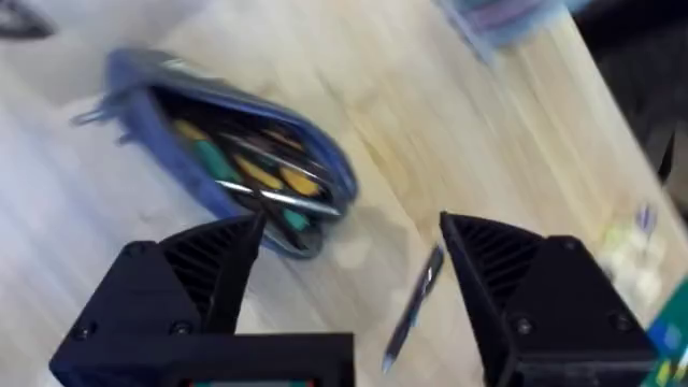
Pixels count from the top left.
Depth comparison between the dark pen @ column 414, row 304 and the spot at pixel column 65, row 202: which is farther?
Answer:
the dark pen @ column 414, row 304
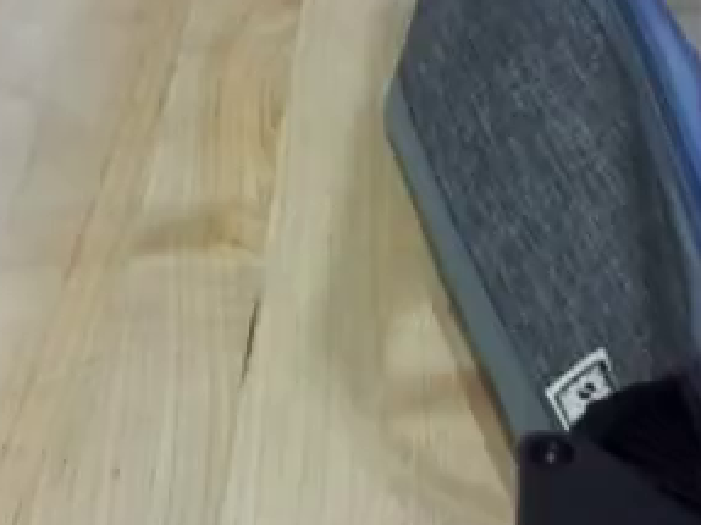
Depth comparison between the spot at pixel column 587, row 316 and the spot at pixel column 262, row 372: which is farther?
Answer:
the spot at pixel column 262, row 372
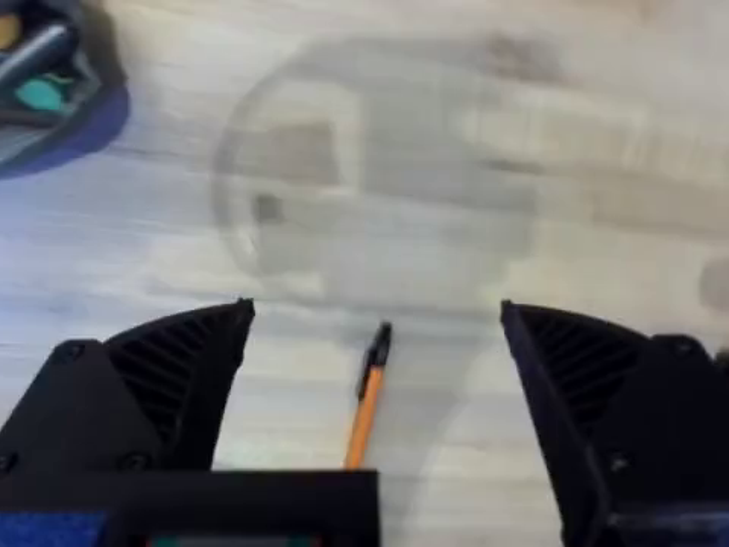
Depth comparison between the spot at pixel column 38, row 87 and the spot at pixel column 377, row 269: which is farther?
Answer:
the spot at pixel column 377, row 269
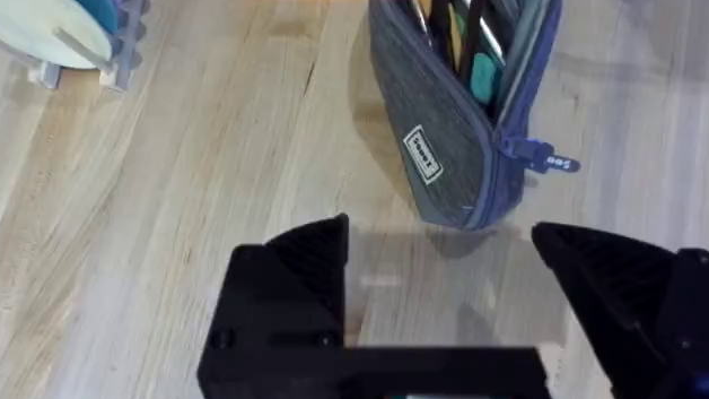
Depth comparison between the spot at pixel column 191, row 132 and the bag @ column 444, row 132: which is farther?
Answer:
the spot at pixel column 191, row 132
